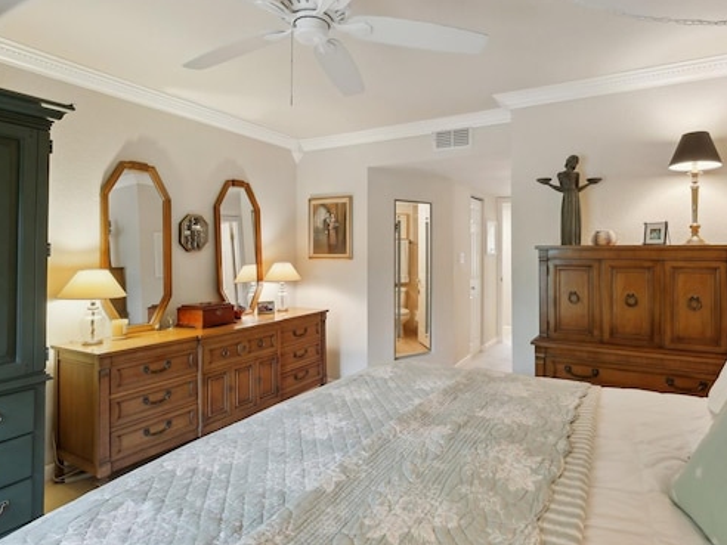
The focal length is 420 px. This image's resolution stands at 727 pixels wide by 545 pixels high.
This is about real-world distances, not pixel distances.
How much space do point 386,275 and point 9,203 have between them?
10.3ft

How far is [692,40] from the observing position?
2.24m

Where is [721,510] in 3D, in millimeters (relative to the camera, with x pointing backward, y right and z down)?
(-776, 673, 445)

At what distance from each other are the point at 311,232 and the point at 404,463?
139 inches

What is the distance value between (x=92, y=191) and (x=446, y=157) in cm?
272

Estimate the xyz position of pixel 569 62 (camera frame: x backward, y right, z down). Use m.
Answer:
(-2.53, 1.28, -1.31)

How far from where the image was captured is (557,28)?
2132mm

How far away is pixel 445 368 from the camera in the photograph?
82.5 inches

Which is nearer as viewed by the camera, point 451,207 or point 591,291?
point 591,291

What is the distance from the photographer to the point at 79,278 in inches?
103

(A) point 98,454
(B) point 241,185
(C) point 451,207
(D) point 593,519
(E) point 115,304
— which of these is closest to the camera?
(D) point 593,519

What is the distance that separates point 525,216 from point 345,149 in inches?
78.0

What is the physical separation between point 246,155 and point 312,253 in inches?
45.8

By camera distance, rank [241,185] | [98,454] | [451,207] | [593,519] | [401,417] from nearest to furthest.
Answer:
[593,519], [401,417], [98,454], [241,185], [451,207]

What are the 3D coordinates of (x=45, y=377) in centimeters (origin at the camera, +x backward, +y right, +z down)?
(-197, -141, 46)

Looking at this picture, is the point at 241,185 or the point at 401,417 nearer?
the point at 401,417

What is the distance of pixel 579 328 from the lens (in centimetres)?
252

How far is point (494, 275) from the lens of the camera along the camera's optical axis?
6.23m

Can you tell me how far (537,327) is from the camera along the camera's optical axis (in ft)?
10.2

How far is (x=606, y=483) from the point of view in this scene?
3.42 ft

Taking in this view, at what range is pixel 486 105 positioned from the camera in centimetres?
329

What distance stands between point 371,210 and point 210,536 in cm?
356

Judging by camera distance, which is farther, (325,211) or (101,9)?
(325,211)
